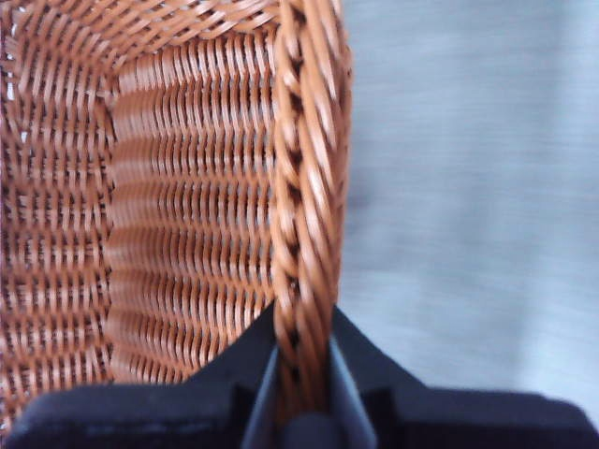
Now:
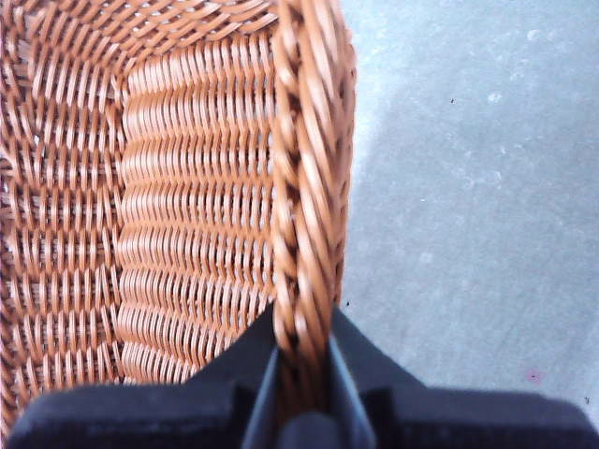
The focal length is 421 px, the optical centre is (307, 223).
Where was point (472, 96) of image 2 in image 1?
out of view
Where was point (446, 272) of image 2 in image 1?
[476, 56]
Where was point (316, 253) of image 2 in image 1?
moved
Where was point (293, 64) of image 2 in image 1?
moved
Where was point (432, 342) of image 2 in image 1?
[474, 178]
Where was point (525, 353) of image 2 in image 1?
out of view
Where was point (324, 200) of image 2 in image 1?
moved
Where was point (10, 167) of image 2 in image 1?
out of view
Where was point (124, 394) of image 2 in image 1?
on the gripper
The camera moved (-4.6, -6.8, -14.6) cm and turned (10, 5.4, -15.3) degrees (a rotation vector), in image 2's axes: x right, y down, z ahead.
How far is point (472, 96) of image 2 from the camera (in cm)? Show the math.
Same point in image 1: out of view, so can't triangulate
Estimated depth ≈ 43.8 cm
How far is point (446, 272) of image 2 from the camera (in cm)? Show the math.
Same point in image 1: (476, 56)
Lens distortion: small
Corrected for the turn = (476, 56) rotated by (-10, -5.4, 15.3) degrees = (451, 180)
Parallax in y = 180 - 272 = -92 px
Pixels from centre = 180 - 223 = -43 px
Depth = (focal length * move down - pixels from centre * move ahead) / parallax = (421 * (-6.8) - (-43) * (-14.6)) / (-92) = (-2862.8 - 627.8) / (-92) = -3490.6 / (-92) = 37.9 cm
